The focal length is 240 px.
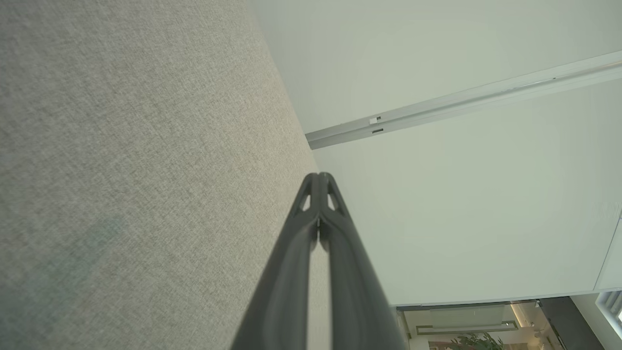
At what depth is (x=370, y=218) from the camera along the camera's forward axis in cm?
94.5

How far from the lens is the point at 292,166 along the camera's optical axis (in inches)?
13.45

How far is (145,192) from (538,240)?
1.205 m

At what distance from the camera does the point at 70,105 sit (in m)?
0.113

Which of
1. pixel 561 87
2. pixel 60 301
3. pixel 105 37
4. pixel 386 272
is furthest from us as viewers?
pixel 386 272

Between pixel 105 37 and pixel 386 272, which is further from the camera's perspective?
pixel 386 272

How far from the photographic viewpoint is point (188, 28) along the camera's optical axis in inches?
7.92

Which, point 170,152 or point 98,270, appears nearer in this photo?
point 98,270

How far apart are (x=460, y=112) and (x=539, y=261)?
0.756m

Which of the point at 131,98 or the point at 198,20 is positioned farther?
the point at 198,20

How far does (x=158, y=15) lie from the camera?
173 millimetres

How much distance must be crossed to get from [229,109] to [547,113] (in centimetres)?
82.2

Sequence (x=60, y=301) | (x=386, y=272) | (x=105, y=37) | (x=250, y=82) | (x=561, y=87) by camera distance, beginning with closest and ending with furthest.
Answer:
(x=60, y=301), (x=105, y=37), (x=250, y=82), (x=561, y=87), (x=386, y=272)

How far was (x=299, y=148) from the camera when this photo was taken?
0.392m

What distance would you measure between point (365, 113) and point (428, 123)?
0.616ft

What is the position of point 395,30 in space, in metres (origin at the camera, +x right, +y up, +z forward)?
(0.205, 0.335, 0.591)

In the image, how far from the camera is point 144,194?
139 millimetres

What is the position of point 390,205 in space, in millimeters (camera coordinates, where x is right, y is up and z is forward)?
(291, -153, 892)

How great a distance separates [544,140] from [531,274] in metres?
0.647

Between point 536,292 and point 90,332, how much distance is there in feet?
4.870

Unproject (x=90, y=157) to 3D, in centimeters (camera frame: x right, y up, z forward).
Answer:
(-11.5, 0.4, 11.7)

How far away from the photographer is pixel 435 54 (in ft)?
1.978

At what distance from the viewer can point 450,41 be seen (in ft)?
1.909
